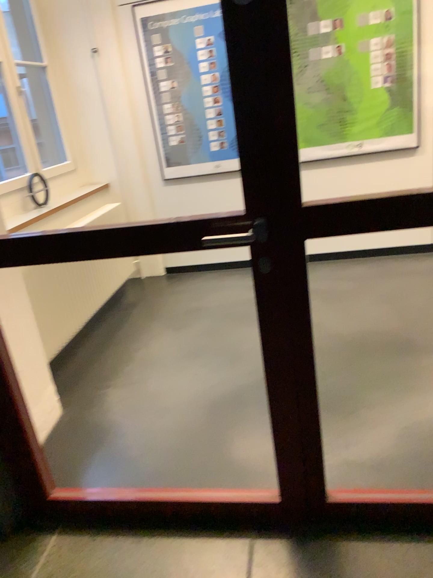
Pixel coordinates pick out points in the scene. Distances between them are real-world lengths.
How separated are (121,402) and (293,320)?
1.43 m

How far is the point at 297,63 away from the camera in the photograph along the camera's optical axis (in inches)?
138

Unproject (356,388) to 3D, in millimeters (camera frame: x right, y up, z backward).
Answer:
(686, -514, -2330)

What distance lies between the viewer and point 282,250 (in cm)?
130

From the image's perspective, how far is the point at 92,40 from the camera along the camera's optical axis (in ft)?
12.0

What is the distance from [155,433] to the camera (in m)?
2.22

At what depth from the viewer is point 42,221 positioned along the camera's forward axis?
3311 millimetres

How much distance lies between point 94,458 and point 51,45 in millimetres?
3168

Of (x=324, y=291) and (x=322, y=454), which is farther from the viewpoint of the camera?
(x=324, y=291)

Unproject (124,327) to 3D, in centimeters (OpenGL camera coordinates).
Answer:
(-65, -32, -339)

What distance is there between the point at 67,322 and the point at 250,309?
1.24 metres

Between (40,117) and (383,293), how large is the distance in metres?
3.05

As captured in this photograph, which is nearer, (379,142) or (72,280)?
(72,280)

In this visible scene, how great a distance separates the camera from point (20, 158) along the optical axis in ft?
13.1

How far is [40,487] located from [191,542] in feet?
1.94

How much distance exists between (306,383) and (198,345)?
1.59m

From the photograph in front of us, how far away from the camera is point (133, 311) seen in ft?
11.8

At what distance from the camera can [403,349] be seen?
8.59 feet

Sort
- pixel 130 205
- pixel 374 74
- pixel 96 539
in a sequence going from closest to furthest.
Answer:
pixel 96 539 < pixel 374 74 < pixel 130 205

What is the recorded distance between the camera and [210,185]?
398 centimetres

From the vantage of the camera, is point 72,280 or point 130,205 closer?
point 72,280

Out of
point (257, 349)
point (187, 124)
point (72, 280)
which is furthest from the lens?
point (187, 124)

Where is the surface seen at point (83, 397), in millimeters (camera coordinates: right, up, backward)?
(-719, -624, -2605)
